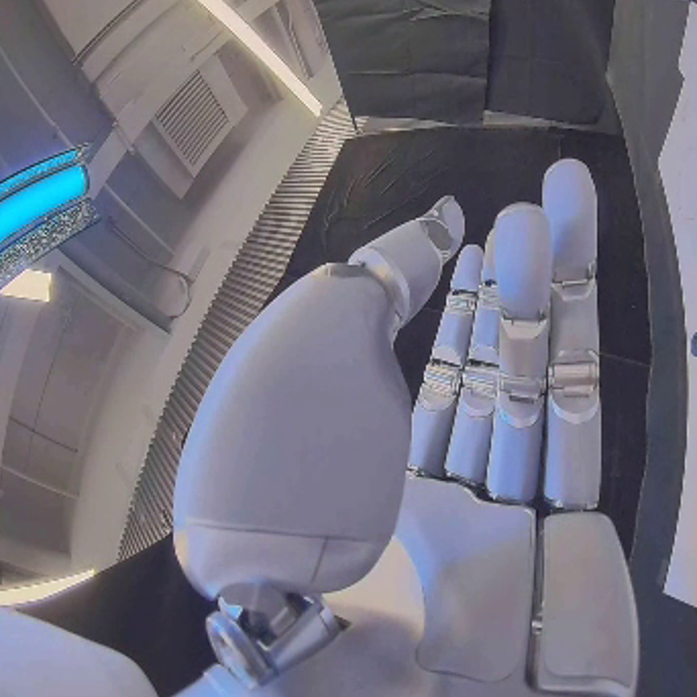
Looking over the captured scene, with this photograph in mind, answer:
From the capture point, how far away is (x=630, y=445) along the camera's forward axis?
1.356 ft

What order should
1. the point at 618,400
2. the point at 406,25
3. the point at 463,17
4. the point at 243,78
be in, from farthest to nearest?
1. the point at 243,78
2. the point at 406,25
3. the point at 463,17
4. the point at 618,400

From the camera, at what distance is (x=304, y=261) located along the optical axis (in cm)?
108.7

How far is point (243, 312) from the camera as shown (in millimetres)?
1133

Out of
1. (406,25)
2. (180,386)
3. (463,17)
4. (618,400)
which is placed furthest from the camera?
(180,386)

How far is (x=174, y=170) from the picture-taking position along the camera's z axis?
1.321 metres

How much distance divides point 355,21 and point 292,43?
1.655 m

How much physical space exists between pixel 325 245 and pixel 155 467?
1048 mm

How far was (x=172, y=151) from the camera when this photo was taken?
127.7 cm

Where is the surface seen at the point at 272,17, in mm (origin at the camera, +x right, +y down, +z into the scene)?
(-779, -2278, 1716)

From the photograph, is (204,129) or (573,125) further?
(204,129)

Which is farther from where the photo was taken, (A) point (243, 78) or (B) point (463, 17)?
(A) point (243, 78)

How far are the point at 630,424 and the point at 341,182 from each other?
4.249 feet

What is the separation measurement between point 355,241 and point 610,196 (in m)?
0.934

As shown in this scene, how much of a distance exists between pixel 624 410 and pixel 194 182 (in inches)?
85.50

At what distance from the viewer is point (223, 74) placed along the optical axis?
131.3 cm

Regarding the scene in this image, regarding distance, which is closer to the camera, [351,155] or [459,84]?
[459,84]

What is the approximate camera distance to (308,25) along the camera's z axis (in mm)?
1908

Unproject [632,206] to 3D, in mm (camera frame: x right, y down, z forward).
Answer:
(919, -355, 544)

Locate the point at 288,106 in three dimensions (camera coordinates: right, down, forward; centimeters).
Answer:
(-48.6, -138.9, 171.2)

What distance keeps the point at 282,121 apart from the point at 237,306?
1.203 metres

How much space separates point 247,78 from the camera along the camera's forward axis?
1.561 m

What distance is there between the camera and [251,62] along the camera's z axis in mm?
1535
